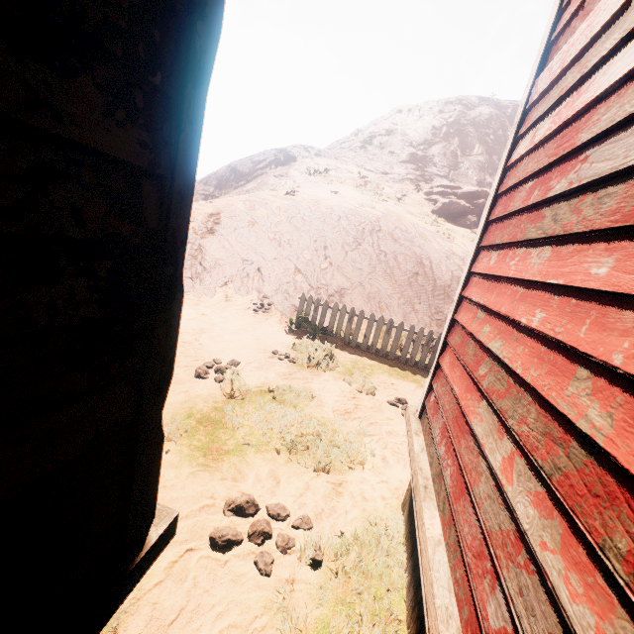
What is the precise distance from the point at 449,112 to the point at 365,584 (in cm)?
4420

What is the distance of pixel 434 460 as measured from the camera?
232cm

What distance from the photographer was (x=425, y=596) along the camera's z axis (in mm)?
1528

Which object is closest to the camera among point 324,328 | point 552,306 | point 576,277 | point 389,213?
point 576,277

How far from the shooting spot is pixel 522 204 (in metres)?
1.98

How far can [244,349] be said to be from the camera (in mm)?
6559

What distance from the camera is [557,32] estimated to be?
2.25 meters

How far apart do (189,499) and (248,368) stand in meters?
3.01

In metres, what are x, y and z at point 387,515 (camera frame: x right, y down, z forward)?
(0.71, 1.98, 3.17)

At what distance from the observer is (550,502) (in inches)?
40.8

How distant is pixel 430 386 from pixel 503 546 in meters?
1.87

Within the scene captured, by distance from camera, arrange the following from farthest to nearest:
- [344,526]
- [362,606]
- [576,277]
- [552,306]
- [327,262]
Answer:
[327,262]
[344,526]
[362,606]
[552,306]
[576,277]

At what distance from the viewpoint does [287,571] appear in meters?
2.41

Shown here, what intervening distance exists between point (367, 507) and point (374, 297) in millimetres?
8188

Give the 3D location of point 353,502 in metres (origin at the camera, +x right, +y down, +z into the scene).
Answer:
(0.37, 1.89, 3.23)

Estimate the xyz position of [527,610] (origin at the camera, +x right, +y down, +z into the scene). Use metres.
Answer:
(0.66, 0.92, 0.99)

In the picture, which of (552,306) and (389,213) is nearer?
(552,306)

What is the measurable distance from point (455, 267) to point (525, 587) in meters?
13.0

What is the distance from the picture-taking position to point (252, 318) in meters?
8.80

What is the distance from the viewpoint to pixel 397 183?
83.9 ft

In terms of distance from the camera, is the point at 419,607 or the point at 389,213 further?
the point at 389,213

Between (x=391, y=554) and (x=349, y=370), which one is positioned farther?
(x=349, y=370)

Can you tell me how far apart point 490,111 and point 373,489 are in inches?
1806
